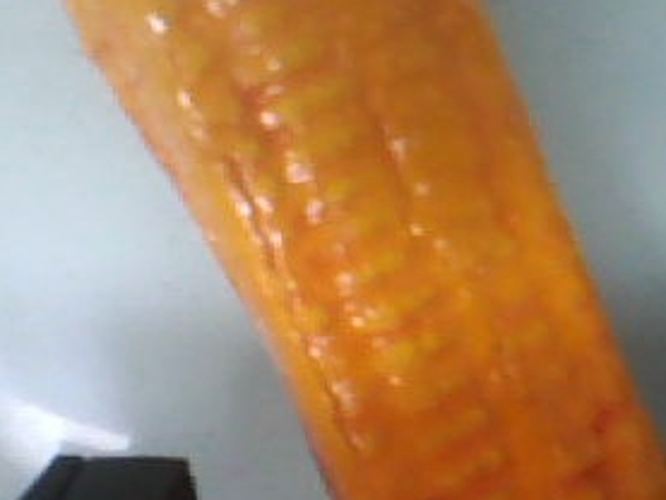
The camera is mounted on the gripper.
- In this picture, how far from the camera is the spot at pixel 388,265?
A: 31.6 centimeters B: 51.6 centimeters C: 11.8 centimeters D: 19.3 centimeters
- C
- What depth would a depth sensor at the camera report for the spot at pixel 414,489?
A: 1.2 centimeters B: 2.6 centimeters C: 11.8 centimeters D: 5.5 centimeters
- C
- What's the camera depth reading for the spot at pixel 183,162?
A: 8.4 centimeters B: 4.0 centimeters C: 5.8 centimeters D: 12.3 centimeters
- D
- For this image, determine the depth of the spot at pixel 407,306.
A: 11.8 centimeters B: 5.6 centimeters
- A
